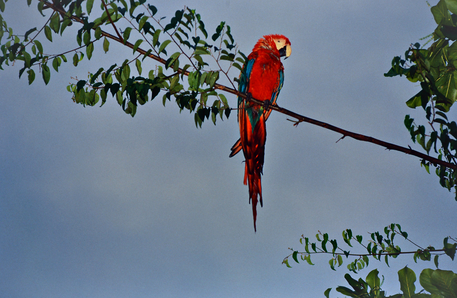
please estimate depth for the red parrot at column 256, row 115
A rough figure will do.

1.4 m

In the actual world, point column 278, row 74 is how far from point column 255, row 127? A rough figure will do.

0.3 m

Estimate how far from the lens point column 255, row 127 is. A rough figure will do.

1.4 m

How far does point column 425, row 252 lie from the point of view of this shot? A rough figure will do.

1.2 m

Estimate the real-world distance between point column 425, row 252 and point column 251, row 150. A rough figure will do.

0.7 m

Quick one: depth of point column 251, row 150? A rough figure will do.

1.4 m

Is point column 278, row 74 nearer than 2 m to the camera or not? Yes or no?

Yes

